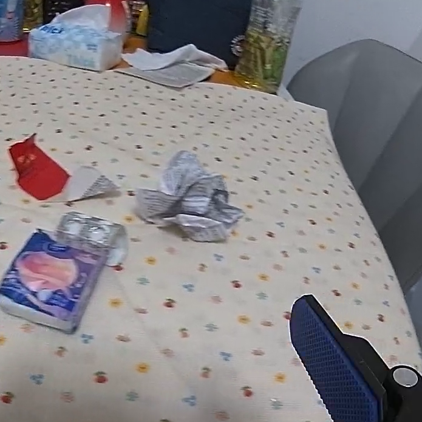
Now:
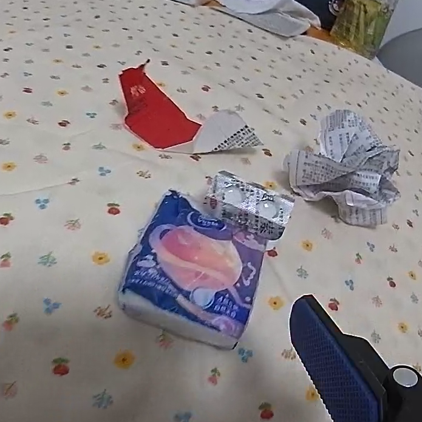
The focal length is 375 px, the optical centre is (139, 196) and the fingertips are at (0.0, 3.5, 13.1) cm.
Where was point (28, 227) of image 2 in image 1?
out of view
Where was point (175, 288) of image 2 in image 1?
[26, 290]
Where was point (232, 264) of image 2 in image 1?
[69, 273]
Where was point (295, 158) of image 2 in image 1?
[138, 195]
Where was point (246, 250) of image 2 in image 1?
[83, 264]
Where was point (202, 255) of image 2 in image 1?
[48, 269]
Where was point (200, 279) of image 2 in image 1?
[43, 283]
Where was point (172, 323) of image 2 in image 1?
[26, 313]
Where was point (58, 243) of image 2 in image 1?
out of view
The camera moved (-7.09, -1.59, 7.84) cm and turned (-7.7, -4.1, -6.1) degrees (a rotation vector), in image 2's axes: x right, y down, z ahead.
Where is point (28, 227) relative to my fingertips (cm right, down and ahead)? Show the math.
Match in image 1: out of view, so can't triangulate
Depth ≈ 17.8 cm
Right of the camera ≈ -5.5 cm
Down from the camera ≈ 1.5 cm
Offset = (right, down, depth) − fingertips = (-5.5, 1.5, 17.8) − (0.0, 3.5, 13.1) = (-5.5, -2.0, 4.7) cm
Between the fingers? no
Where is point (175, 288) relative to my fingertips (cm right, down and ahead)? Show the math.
Match in image 1: (26, 290)
Lens distortion: too large to triangulate
Depth ≈ 14.5 cm
Right of the camera = (x − centre x) × depth / focal length = (175 − 139) × 14.5 / 375 = 1.4 cm
Down from the camera = (y − centre y) × depth / focal length = (288 − 196) × 14.5 / 375 = 3.6 cm
Offset = (right, down, depth) − fingertips = (1.4, 3.6, 14.5) − (0.0, 3.5, 13.1) = (1.4, 0.1, 1.4) cm
Between the fingers? maybe
